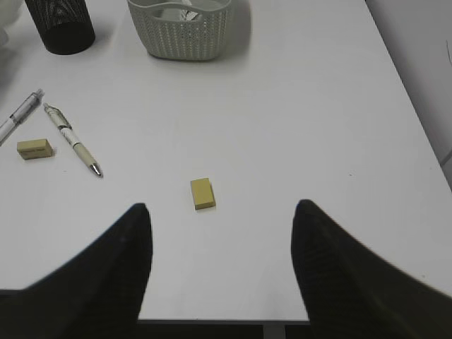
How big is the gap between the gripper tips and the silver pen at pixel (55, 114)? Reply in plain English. The silver pen at pixel (55, 114) sits 398 mm from the gripper's fingertips.
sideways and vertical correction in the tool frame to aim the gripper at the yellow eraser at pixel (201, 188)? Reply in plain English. To line the gripper up with the yellow eraser at pixel (201, 188) in its own frame, it should move 21 mm left and 116 mm down.
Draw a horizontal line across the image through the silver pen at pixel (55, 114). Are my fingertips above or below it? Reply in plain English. In the image, the fingertips are below the silver pen at pixel (55, 114).
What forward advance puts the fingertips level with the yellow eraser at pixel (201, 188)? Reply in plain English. In the pointing direction, the distance still to close between the jaws and the yellow eraser at pixel (201, 188) is 230 mm.
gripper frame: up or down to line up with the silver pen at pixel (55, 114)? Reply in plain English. For pointing at the silver pen at pixel (55, 114), the required vertical shift in the end effector's frame is down.
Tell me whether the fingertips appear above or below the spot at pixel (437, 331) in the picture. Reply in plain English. In the picture, the fingertips are above the spot at pixel (437, 331).
